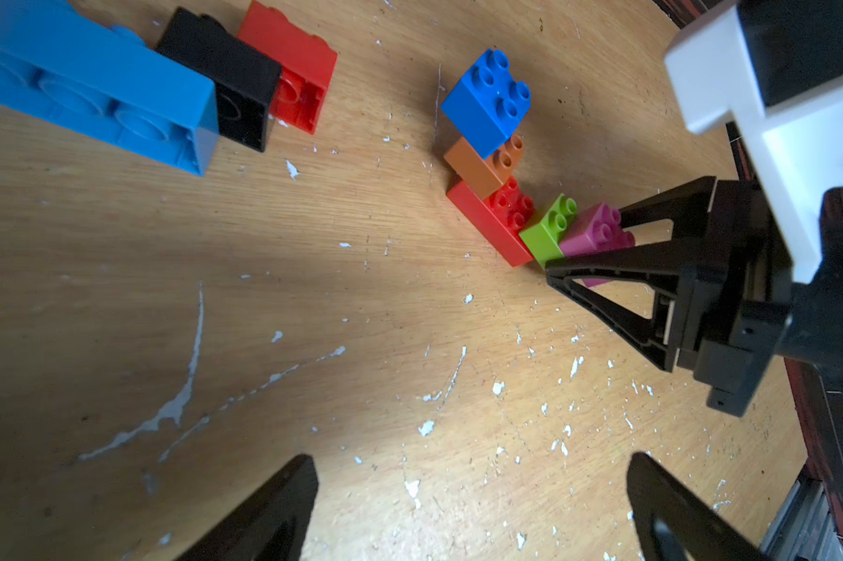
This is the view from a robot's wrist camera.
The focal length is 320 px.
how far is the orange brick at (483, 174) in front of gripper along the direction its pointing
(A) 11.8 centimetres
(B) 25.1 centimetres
(A)
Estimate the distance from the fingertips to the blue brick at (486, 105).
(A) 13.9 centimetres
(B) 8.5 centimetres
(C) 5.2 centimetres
(A)
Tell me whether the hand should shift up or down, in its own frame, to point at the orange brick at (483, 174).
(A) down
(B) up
(B)
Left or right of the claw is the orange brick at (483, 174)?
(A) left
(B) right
(B)
